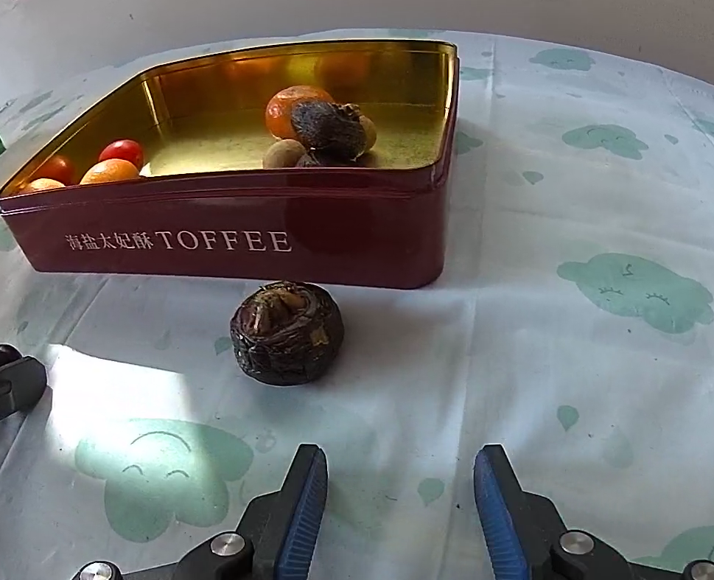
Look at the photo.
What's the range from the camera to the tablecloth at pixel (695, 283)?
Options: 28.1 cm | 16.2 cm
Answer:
16.2 cm
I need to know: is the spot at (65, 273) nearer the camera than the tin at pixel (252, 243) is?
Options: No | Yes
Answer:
No
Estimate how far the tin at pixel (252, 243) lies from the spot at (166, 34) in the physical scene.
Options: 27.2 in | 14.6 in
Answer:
27.2 in
